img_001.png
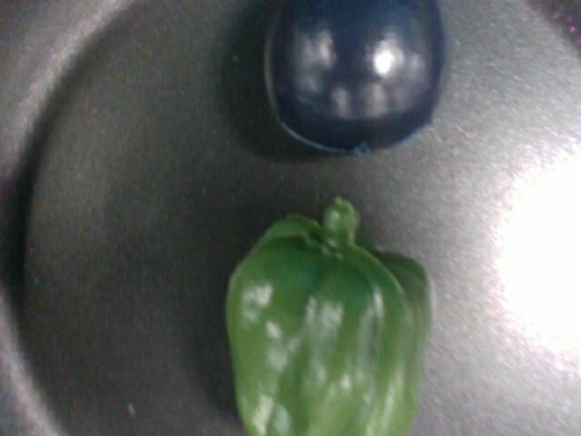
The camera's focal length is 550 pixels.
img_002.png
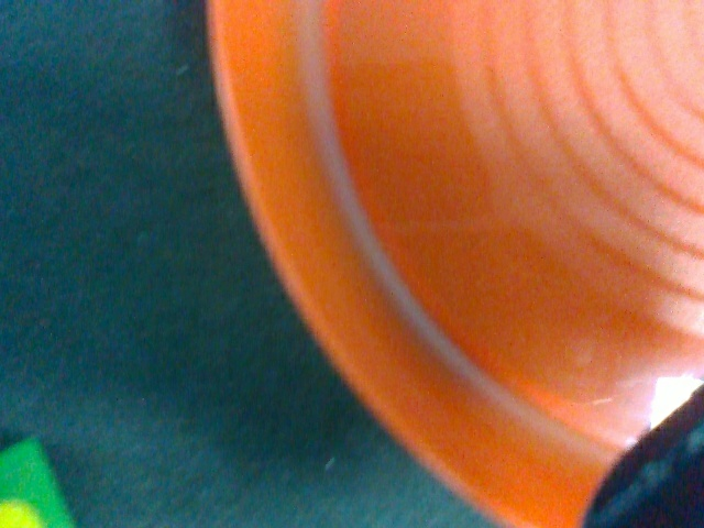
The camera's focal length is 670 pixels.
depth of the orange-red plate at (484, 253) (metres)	0.115
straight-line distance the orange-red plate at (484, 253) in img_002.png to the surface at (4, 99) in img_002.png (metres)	0.087
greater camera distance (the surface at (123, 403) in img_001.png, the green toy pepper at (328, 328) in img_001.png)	surface at (123, 403) in img_001.png
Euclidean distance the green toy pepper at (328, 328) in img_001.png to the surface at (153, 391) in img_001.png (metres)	0.069
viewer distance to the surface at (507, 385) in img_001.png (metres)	0.154
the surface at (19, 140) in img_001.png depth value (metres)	0.156
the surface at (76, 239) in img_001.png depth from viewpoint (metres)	0.156
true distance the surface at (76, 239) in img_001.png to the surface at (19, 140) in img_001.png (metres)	0.032
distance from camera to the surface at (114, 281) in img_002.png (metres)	0.116
